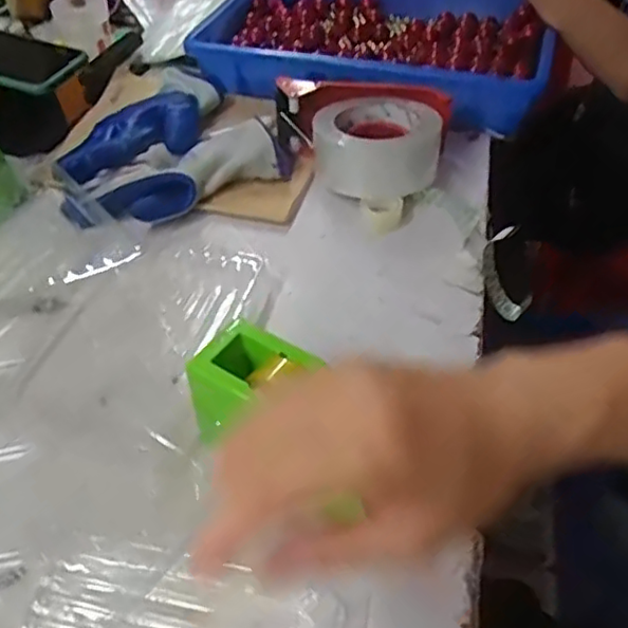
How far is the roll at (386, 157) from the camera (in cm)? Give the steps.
Opposite edges: (313, 149), (441, 149)
Real size ≈ 11.7 cm
Size in pixels = 441 - 313 = 128 px
Focal length ≈ 670 px
Depth = focal length · real size / size in pixels = 670 · 11.7 / 128 = 61.2 cm
